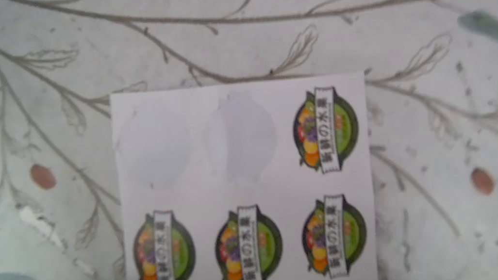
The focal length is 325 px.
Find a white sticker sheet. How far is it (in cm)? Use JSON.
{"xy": [242, 225], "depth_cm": 9.3}
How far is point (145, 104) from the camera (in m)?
0.093
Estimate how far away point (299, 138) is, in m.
0.093
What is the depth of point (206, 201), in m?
0.093
